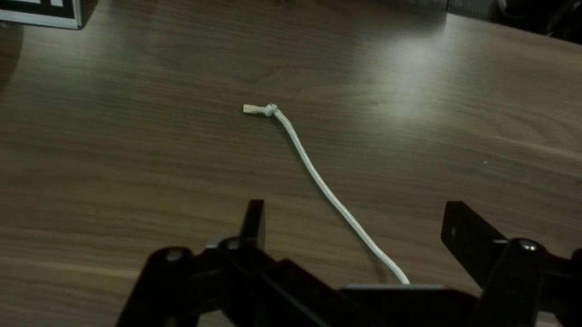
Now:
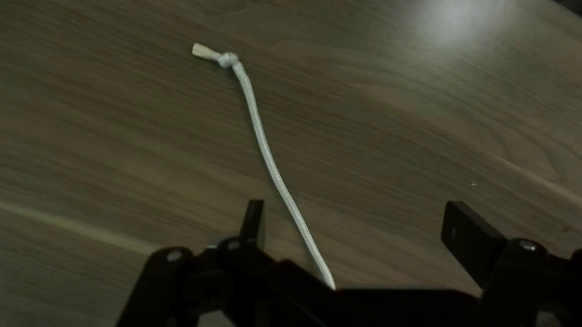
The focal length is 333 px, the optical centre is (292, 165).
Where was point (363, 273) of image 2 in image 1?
[426, 264]
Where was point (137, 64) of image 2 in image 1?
[203, 130]
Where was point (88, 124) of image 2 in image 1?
[172, 184]
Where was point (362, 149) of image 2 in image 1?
[388, 154]
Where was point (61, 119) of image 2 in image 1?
[150, 186]
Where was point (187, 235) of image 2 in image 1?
hidden
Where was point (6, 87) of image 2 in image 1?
[106, 170]
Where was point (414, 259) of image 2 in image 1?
hidden
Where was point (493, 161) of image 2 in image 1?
[491, 139]
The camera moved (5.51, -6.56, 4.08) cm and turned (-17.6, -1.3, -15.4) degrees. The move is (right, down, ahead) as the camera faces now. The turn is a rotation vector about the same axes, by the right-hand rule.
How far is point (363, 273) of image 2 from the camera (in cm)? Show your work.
Same point in image 1: (426, 264)
Lens distortion: small
With the camera's turn undone = (426, 264) rotated by (17.6, 1.3, 15.4) degrees = (411, 192)
Disparity in y = 192 - 273 = -81 px
Pixels from centre = 192 - 165 = 27 px
Depth = (focal length * move down - pixels from centre * move ahead) / disparity = (333 * (-6.56) - 27 * 4.08) / (-81) = (-2184.48 - 110.16) / (-81) = -2294.64 / (-81) = 28.3 cm
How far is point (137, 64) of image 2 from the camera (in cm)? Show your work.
Same point in image 1: (203, 130)
Lens distortion: small
With the camera's turn undone = (203, 130) rotated by (17.6, 1.3, 15.4) degrees = (231, -3)
Disparity in x = 231 - 137 = 94 px
Pixels from centre = 231 - 292 = -61 px
Depth = (focal length * move right - pixels from centre * move ahead) / disparity = (333 * 5.51 - (-61) * 4.08) / 94 = (1834.83 - (-248.88)) / 94 = 2083.71 / 94 = 22.2 cm
